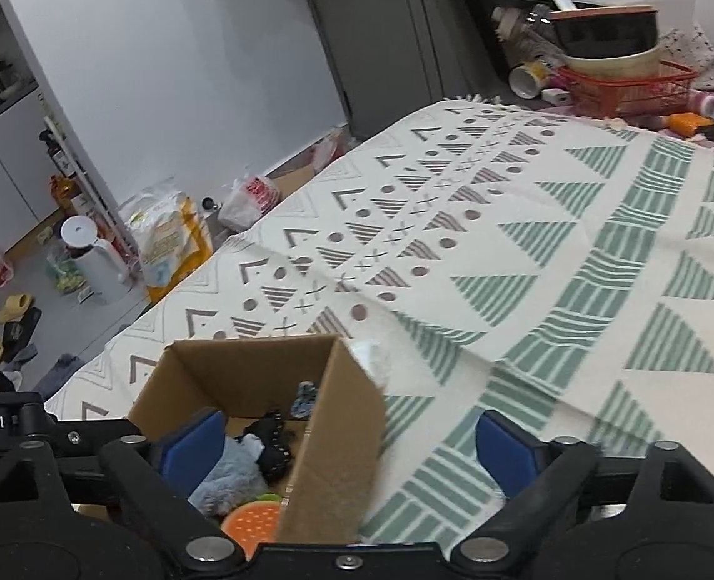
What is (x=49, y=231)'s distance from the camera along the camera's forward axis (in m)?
2.040

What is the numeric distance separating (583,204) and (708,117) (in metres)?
0.323

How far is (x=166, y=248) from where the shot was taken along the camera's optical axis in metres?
1.236

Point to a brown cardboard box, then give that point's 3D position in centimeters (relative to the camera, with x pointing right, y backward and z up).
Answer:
(336, 440), at (-1.1, -24.7, -8.3)

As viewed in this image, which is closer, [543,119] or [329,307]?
[329,307]

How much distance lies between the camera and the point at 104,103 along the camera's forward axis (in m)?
1.131

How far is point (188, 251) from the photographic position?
1.277 meters

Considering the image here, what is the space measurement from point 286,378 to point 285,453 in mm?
54

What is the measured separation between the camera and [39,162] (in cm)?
196.3

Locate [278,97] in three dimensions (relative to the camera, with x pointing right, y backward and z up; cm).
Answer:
(-26.9, -150.9, 67.0)

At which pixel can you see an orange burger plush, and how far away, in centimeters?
(252, 522), 25.2 centimeters

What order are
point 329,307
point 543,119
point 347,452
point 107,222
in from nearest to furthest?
point 347,452
point 329,307
point 543,119
point 107,222

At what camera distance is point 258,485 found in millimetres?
277

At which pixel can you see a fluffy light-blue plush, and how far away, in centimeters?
(229, 474), 26.3 centimeters

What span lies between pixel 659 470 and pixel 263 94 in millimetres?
1607

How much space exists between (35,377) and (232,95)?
1.136m

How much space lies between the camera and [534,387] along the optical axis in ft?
0.981

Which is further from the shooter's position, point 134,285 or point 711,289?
point 134,285

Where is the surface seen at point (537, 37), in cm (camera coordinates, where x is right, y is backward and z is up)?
(31.0, -67.4, 43.3)

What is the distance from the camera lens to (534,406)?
29.6 centimetres
